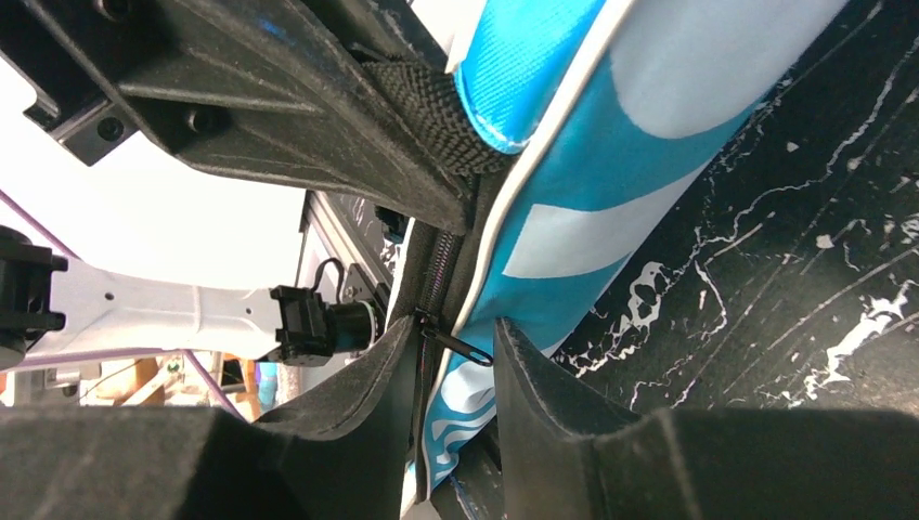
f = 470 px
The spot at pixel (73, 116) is 10.8 inches above the countertop.
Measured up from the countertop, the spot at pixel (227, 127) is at 9.6 inches.
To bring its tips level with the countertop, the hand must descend 7.0 inches.
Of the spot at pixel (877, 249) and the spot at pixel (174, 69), the spot at pixel (174, 69) is higher.
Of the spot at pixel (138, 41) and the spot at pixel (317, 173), the spot at pixel (317, 173) is lower.
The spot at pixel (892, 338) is 0.0 inches above the countertop.
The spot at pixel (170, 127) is 10.1 inches above the countertop.
